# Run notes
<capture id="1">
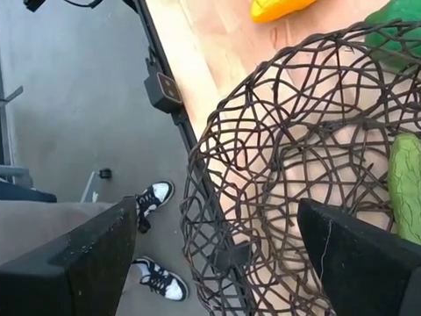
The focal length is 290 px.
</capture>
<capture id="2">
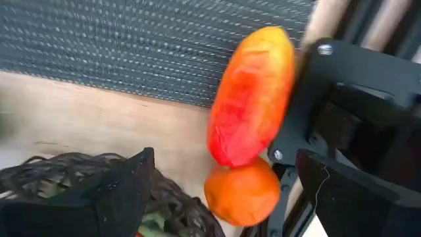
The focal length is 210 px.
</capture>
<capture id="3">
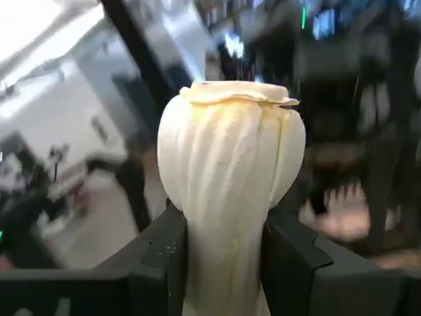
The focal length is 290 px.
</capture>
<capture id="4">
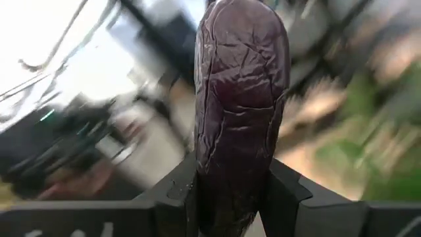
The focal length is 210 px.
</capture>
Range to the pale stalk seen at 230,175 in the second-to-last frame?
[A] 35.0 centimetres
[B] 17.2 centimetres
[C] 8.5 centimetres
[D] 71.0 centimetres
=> C
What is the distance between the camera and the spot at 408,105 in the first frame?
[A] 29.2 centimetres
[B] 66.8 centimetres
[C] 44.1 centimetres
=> A
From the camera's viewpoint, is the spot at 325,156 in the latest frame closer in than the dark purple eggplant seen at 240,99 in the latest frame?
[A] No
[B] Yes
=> A
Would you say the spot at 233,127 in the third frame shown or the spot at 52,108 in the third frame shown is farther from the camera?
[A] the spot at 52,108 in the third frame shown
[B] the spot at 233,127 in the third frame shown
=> A
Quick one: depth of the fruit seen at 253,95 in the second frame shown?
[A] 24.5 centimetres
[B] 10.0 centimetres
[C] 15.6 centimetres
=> C
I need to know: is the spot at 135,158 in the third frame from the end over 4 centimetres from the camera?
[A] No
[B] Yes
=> B
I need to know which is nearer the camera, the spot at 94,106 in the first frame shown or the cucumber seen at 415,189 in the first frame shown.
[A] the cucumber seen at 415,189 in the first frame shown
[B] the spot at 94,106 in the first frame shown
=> A
